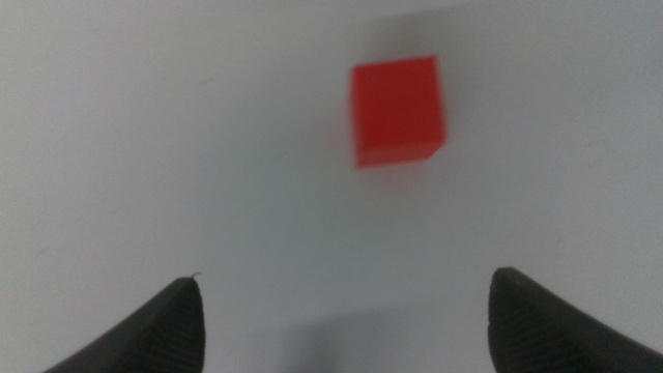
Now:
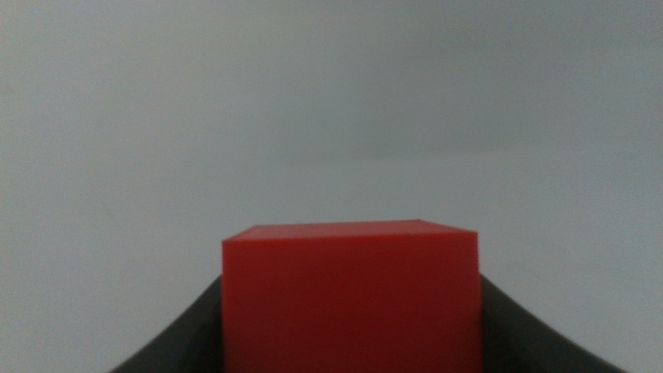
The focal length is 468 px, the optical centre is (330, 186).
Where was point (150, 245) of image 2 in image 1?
[311, 180]
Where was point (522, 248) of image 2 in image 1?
[583, 155]
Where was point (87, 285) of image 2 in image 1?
[273, 211]
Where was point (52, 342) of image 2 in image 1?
[256, 252]
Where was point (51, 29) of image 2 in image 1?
[226, 44]
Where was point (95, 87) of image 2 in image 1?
[260, 78]
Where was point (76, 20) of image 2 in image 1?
[241, 35]
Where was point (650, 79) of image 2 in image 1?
out of view
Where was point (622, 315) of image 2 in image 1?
out of view
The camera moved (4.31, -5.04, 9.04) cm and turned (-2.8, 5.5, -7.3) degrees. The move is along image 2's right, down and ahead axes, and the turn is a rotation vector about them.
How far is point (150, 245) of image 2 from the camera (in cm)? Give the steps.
Same point in image 1: (311, 180)
Lens distortion: small
With the camera's turn undone = (311, 180) rotated by (2.8, -5.5, 7.3) degrees = (268, 152)
Shift in x = 268 - 150 = 118 px
Pixels from centre = 268 - 330 = -62 px
Depth = (focal length · move right - pixels from centre · move ahead) / shift = (468 · 4.31 - (-62) · 9.04) / 118 = (2017.08 - (-560.48)) / 118 = 2577.56 / 118 = 21.8 cm
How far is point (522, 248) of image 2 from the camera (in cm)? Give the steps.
Same point in image 1: (583, 155)
Lens distortion: small
With the camera's turn undone = (583, 155) rotated by (2.8, -5.5, 7.3) degrees = (532, 162)
Shift in y = 162 - 248 = -86 px
Pixels from centre = 162 - 186 = -24 px
Depth = (focal length · move down - pixels from centre · move ahead) / shift = (468 · (-5.04) - (-24) · 9.04) / (-86) = (-2358.72 - (-216.96)) / (-86) = -2141.76 / (-86) = 24.9 cm
